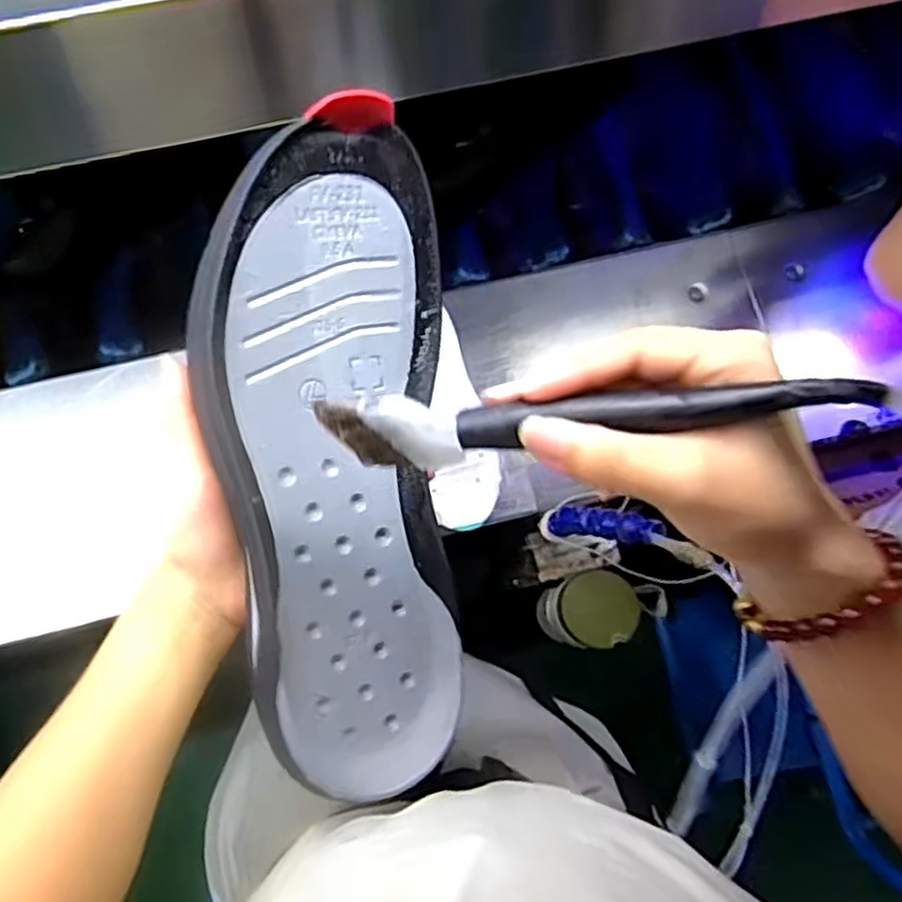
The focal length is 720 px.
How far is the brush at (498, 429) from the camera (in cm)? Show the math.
Edges: (323, 425), (886, 403)
Physical span parallel to the image plane ≈ 19.1 cm
Span in the image = √((886 − 323)² + (425 − 403)²) = 563 px
Depth = focal length × physical span / span in the image = 720 × 19.1 / 563 = 24.4 cm
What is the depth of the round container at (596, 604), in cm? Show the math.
Edges: (536, 609), (643, 609)
Physical span parallel to the image plane ≈ 10.9 cm
Span in the image = 643 − 536 = 107 px
Depth = focal length × physical span / span in the image = 720 × 10.9 / 107 = 73.3 cm
